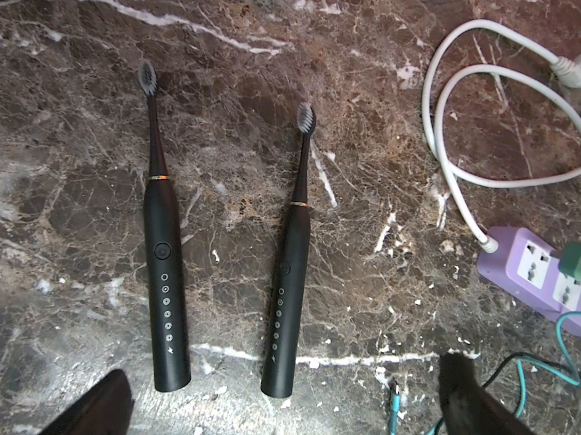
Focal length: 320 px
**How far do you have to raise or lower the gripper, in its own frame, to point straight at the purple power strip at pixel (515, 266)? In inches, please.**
down: 3.5

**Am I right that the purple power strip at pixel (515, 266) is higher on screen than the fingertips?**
yes

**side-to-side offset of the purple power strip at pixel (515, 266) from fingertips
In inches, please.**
right: 8.4

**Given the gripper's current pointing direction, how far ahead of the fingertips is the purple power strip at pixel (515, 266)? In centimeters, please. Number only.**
17.3

